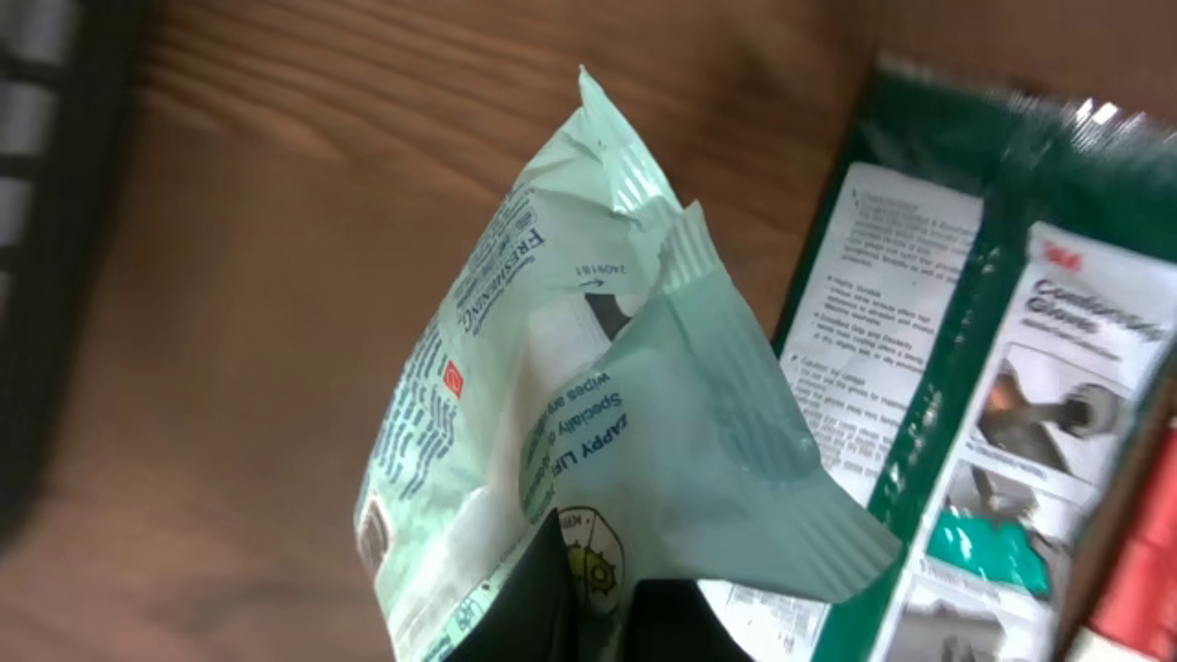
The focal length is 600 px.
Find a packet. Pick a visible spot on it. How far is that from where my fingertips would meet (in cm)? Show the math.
Where the fingertips would meet: pixel (588, 543), depth ~ 9.5 cm
Packet: pixel (979, 322), depth ~ 22.2 cm
Ahead = object depth - fingertip depth = 22.2 - 9.5 = 12.7 cm
Right of the fingertips ~ 14.5 cm
Down from the fingertips ~ -3.7 cm
Straight-line distance = sqrt(ahead**2 + right**2 + down**2) = sqrt(12.7**2 + 14.5**2 + (-3.7)**2) = 19.6 cm
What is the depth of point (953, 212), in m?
0.225
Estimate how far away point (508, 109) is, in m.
0.257
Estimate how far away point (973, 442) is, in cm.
22.2
